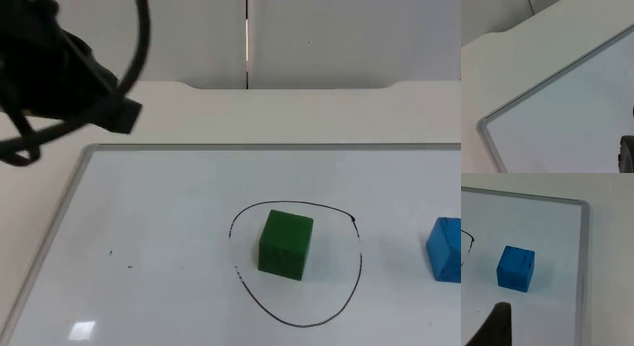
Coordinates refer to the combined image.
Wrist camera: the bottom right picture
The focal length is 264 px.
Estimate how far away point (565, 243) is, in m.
0.489
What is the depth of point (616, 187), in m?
0.596
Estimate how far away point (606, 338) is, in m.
0.377
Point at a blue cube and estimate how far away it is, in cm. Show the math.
Pixel: (515, 269)
Endpoints: (510, 288), (520, 248)
Span in pixels = sqrt((520 - 510)^2 + (288 - 248)^2) = 41 px
Physical span: about 6.5 cm
Depth = focal length * physical span / span in pixels = 264 * 6.5 / 41 = 41.9 cm
